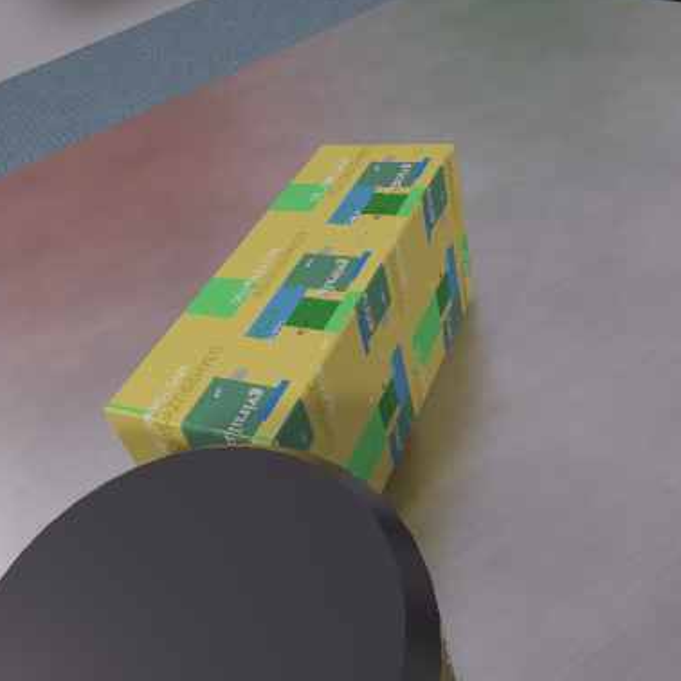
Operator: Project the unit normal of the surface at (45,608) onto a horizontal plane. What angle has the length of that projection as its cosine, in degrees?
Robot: 90
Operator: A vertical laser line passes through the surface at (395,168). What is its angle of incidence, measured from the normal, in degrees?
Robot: 0
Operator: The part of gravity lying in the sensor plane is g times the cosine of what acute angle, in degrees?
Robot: 40
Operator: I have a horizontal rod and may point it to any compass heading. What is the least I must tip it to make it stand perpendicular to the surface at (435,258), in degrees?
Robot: 0
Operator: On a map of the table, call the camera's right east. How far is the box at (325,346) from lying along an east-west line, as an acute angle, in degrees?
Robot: 66
